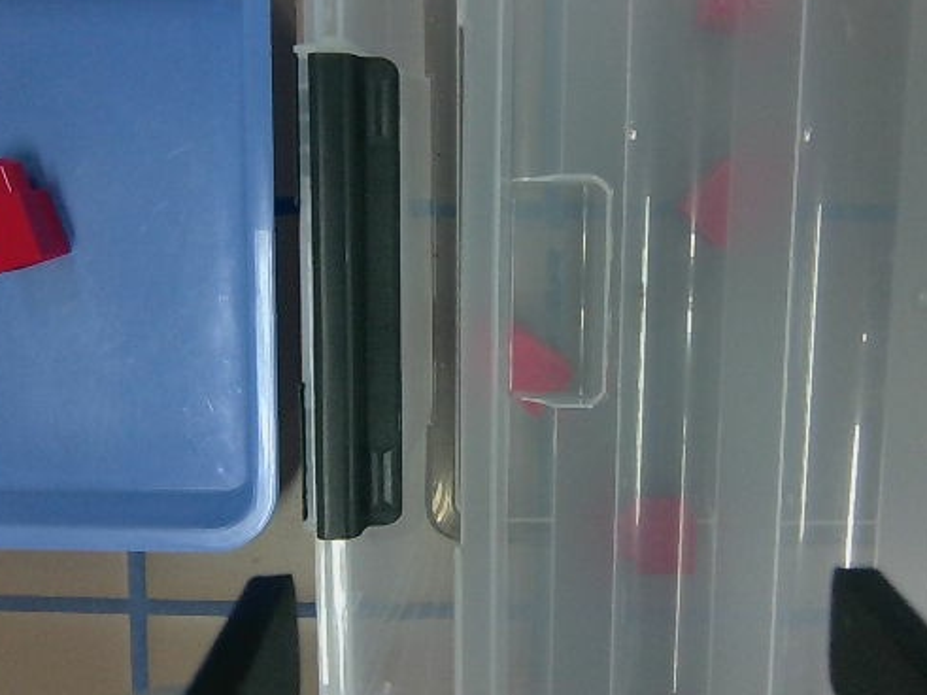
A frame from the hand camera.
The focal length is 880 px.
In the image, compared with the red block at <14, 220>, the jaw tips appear lower.
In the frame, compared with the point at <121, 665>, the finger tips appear higher.
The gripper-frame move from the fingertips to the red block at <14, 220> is 26.5 cm to the left, 5.2 cm up and 30.5 cm forward.
